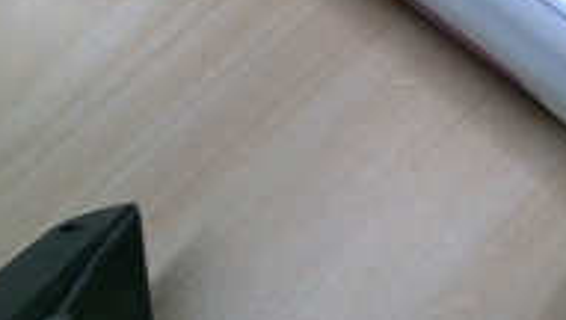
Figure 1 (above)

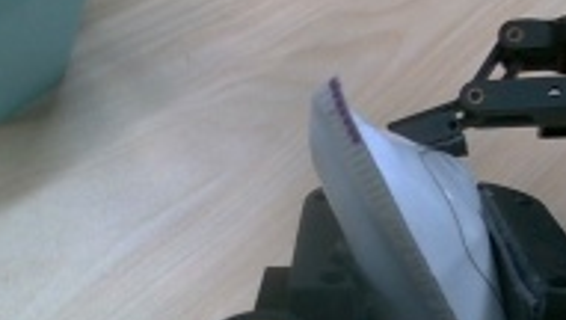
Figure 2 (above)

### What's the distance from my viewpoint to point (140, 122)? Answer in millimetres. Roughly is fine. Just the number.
268

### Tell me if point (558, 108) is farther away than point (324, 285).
yes

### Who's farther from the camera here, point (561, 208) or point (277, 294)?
point (561, 208)

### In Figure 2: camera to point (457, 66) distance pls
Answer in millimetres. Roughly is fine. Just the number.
340

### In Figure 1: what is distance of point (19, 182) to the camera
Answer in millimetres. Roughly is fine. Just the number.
123

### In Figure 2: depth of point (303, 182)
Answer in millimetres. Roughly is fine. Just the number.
281

